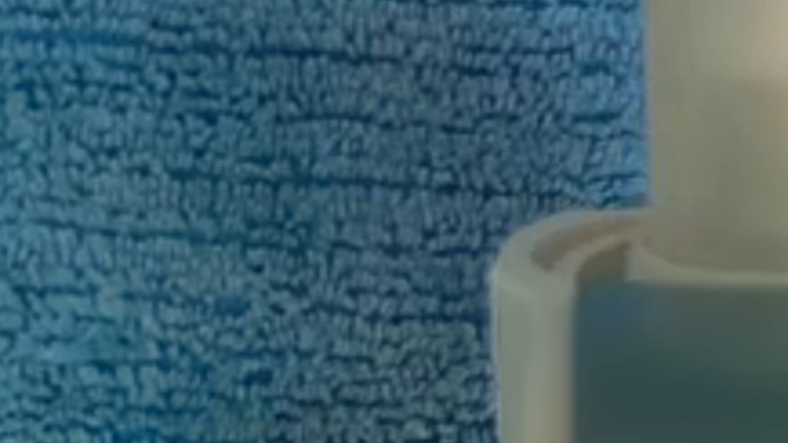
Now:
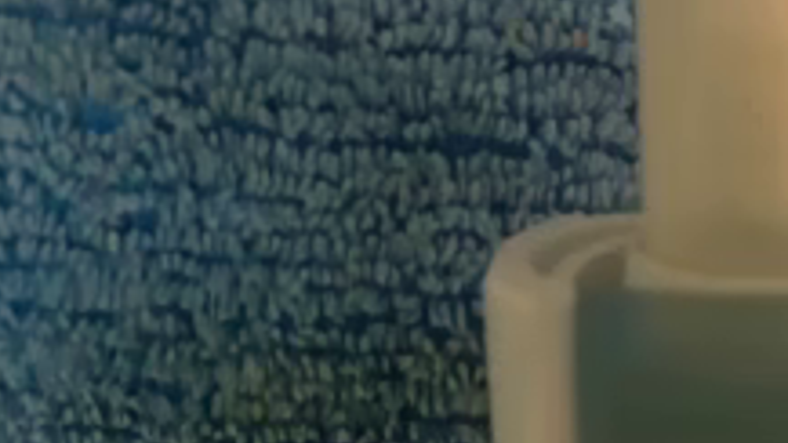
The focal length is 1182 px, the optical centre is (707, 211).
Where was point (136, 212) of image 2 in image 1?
[257, 371]
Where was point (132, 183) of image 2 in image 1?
[255, 350]
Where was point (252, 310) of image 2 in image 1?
[337, 439]
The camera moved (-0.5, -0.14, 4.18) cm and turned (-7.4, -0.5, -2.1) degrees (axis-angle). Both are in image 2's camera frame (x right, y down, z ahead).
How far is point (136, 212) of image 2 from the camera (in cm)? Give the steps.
Match in image 1: (257, 371)
Lens distortion: small
With the camera's turn undone = (257, 371) rotated by (7.4, 0.5, 2.1) degrees = (270, 201)
Parallax in x = 270 - 136 = 134 px
Pixels from centre = 270 - 707 = -437 px
Depth = (focal length * move right - pixels from centre * move ahead) / parallax = (1182 * (-0.5) - (-437) * 4.18) / 134 = (-591 - (-1826.66)) / 134 = 1235.66 / 134 = 9.2 cm
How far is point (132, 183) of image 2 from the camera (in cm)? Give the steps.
Match in image 1: (255, 350)
Lens distortion: small
With the camera's turn undone = (255, 350) rotated by (7.4, 0.5, 2.1) degrees = (267, 180)
Parallax in x = 267 - 132 = 135 px
Pixels from centre = 267 - 707 = -440 px
Depth = (focal length * move right - pixels from centre * move ahead) / parallax = (1182 * (-0.5) - (-440) * 4.18) / 135 = (-591 - (-1839.2)) / 135 = 1248.2 / 135 = 9.2 cm
